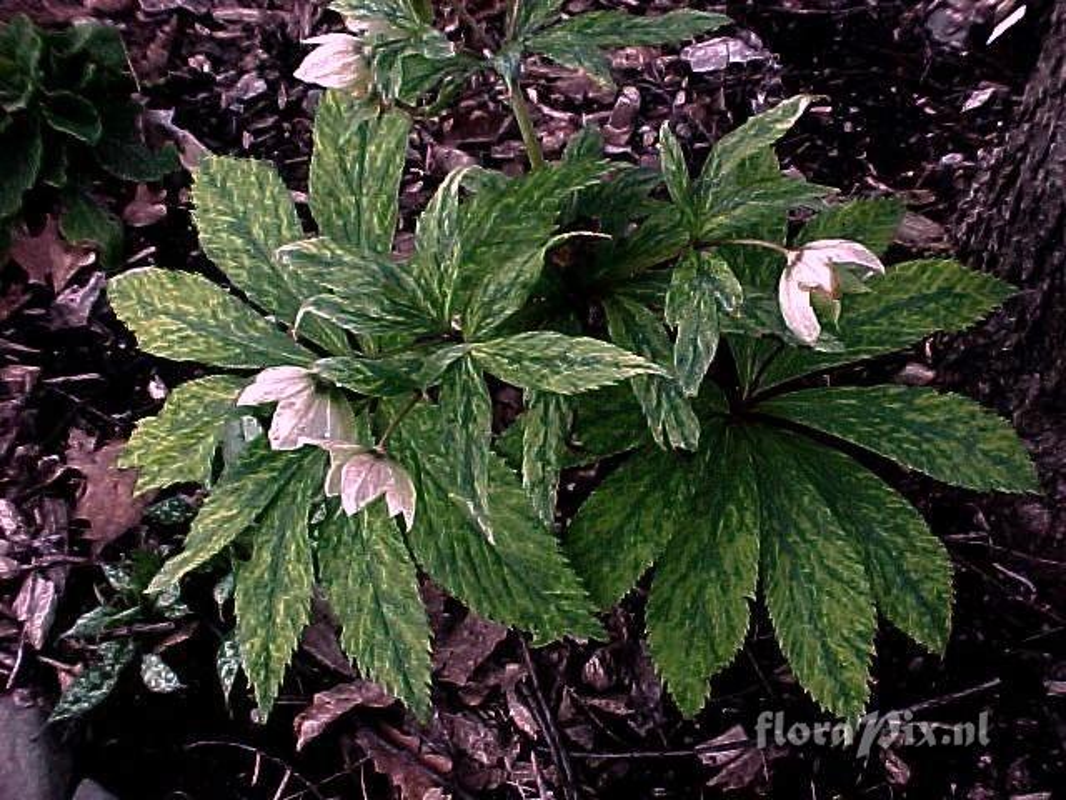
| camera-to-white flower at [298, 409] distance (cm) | 68.8 |
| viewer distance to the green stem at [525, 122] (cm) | 76.8 |
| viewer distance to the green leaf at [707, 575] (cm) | 76.6 |
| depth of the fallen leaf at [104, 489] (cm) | 98.1 |
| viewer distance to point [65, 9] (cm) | 113.2 |
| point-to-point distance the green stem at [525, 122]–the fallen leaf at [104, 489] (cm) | 35.2 |
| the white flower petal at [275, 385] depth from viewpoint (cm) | 68.9 |
